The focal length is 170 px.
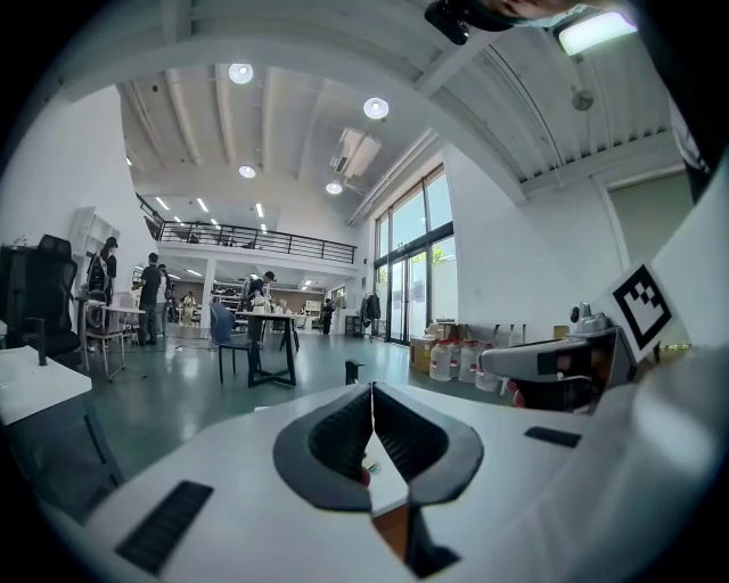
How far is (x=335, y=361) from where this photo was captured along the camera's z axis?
271.8 cm

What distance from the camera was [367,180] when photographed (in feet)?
16.840

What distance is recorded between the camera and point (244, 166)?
3720 millimetres

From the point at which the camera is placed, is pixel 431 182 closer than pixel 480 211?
No

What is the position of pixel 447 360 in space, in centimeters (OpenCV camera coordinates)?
(103.6, 85.6, 203.4)

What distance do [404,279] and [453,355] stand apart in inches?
106.40

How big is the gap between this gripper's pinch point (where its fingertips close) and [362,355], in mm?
3371

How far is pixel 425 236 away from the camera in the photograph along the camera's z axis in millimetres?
3802

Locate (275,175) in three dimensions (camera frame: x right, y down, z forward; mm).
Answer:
(-3627, -4690, 5500)

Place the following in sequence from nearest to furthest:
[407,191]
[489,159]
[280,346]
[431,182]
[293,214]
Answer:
[489,159] → [280,346] → [431,182] → [407,191] → [293,214]

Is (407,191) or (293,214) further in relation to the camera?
(293,214)

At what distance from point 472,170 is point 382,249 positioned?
3660 millimetres

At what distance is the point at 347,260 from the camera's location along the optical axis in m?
6.760

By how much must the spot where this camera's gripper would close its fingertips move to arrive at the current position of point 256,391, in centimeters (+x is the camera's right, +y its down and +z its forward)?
(-105.5, 86.6, 123.1)

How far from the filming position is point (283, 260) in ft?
18.247

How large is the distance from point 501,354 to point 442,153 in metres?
4.576

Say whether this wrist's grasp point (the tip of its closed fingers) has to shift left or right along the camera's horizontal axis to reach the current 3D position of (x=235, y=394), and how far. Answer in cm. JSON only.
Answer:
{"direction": "left", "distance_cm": 119.2}

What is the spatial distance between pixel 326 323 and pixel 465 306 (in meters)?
4.806

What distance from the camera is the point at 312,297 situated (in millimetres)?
7003

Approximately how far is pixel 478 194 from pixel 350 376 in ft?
10.749

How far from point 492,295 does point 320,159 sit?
616.1 centimetres

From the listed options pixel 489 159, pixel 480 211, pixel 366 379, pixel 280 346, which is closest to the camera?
pixel 489 159

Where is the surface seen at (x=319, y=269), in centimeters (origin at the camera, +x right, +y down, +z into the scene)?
(-174.0, -92.5, 610.9)

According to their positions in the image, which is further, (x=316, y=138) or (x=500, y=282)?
(x=316, y=138)

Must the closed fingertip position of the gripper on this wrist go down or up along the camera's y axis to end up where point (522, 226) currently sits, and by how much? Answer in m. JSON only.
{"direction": "up", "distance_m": 0.976}

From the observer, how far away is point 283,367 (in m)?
2.140

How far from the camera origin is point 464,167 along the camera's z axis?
254.2cm
